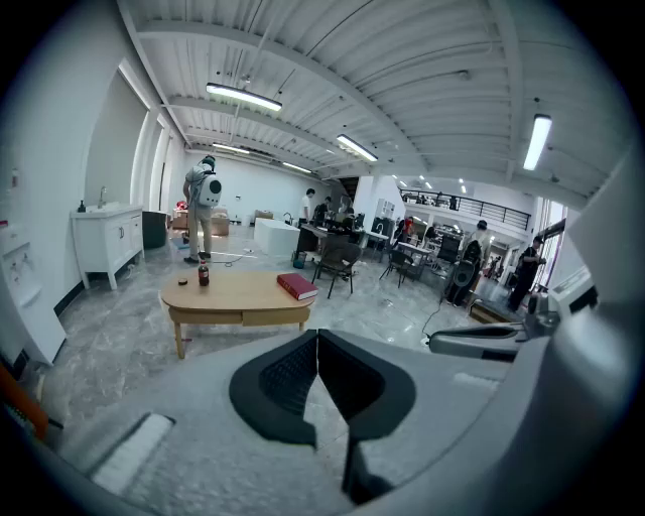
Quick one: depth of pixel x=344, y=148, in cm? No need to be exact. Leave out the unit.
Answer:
370
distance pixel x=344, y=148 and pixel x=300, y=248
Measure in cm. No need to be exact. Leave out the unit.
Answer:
313
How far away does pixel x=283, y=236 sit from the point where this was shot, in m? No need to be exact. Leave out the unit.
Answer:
3.04
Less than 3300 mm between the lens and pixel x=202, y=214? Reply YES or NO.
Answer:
YES
